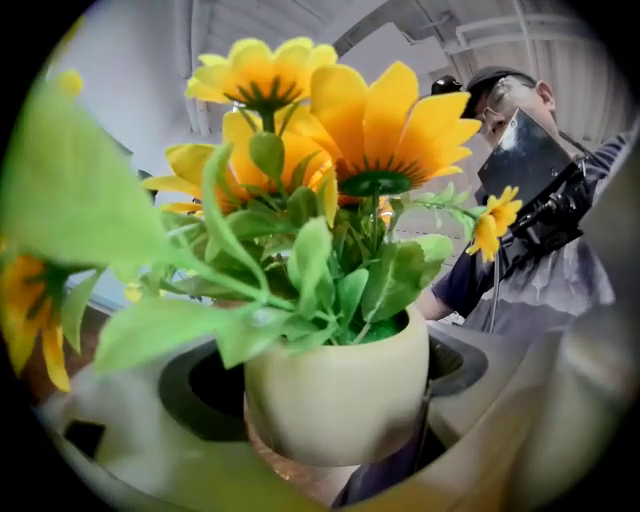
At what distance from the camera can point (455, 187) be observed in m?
1.949

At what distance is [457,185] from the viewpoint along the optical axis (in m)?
1.890

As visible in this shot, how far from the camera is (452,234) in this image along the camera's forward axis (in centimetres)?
342.7
